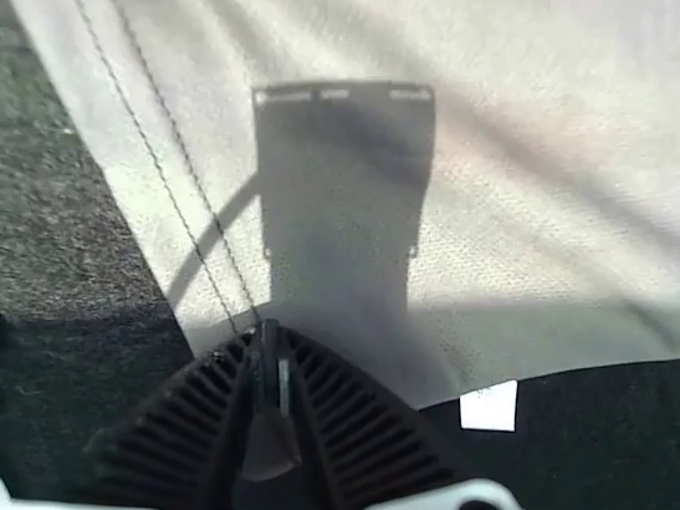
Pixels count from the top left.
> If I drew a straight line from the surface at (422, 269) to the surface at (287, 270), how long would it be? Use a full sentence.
In the real scene, the surface at (422, 269) and the surface at (287, 270) are separated by 3.7 cm, point to point.
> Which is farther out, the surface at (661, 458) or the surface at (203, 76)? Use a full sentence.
In terms of distance to the camera, between the surface at (661, 458) and the surface at (203, 76) the larger belongs to the surface at (661, 458).
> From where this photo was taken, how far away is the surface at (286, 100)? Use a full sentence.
Relative to the camera, the surface at (286, 100) sits at a depth of 13.9 cm.
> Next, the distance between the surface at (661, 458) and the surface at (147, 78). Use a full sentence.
Between the surface at (661, 458) and the surface at (147, 78), the distance is 22.0 cm.
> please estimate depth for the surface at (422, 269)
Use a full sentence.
The distance between the lens and the surface at (422, 269) is 15.7 cm.
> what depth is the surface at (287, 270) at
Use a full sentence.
Measured from the camera, the surface at (287, 270) is 15.4 cm away.
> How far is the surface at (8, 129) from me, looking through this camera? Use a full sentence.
The camera sees the surface at (8, 129) at a depth of 14.1 cm.
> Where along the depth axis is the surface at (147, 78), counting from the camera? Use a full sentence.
By my estimate, the surface at (147, 78) is 13.6 cm from the camera.
